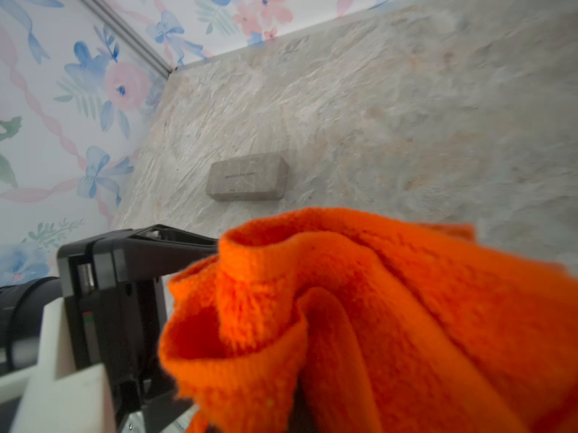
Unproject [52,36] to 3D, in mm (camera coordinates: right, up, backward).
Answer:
(-588, 418, -540)

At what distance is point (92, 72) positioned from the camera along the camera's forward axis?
621mm

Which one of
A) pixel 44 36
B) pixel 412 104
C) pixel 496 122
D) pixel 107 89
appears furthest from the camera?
pixel 107 89

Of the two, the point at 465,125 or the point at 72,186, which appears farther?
the point at 72,186

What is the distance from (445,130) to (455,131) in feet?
0.035

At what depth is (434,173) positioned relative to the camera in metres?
0.331

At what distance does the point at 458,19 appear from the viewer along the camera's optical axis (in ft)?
1.238

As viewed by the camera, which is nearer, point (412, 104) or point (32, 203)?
point (412, 104)

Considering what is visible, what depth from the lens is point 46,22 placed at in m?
0.528

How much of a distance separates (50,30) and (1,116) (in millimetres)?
230

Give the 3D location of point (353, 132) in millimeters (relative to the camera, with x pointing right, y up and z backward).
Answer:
(99, 124, -398)

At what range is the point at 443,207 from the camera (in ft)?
1.035

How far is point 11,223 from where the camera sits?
0.513 meters

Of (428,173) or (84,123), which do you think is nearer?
(428,173)

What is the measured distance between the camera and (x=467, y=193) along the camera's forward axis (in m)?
0.310

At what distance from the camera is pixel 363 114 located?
1.311 ft

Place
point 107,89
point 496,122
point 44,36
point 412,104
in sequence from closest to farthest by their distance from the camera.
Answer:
point 496,122, point 412,104, point 44,36, point 107,89

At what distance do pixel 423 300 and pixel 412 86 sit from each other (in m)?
0.385

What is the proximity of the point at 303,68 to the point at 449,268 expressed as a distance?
1.644 feet

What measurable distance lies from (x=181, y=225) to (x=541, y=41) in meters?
0.612

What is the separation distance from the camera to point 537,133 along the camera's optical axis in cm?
29.9

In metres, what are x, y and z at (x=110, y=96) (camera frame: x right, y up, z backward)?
(-0.532, 0.332, -0.667)

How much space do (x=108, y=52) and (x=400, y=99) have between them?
0.788m
